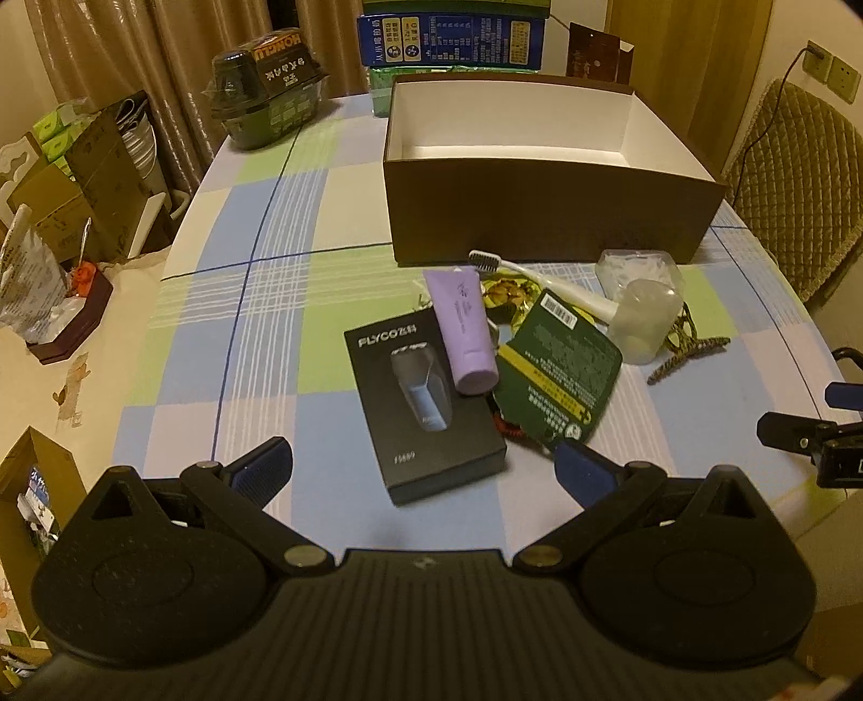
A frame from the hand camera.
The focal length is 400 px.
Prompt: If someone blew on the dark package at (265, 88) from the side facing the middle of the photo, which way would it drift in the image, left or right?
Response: Left

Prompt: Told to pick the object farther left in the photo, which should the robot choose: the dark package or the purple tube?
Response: The dark package

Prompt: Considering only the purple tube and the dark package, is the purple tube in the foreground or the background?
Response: The foreground

